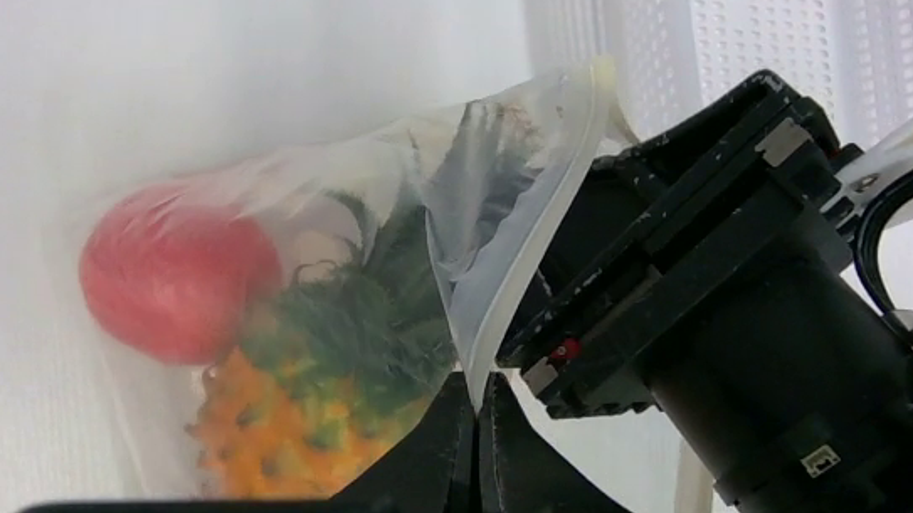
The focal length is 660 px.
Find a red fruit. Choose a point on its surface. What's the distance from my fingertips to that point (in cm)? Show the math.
Where the fingertips would meet: at (476, 390), depth: about 14.9 cm
Red fruit: at (170, 269), depth: about 32.4 cm
Forward = object depth - fingertip depth = 32.4 - 14.9 = 17.5 cm
Right of the fingertips: about -15.1 cm
Down from the fingertips: about -3.7 cm
Straight-line distance = sqrt(forward^2 + right^2 + down^2) = sqrt(17.5^2 + (-15.1)^2 + (-3.7)^2) = 23.4 cm
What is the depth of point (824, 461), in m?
0.145
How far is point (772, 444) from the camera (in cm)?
15.0
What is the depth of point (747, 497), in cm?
15.6
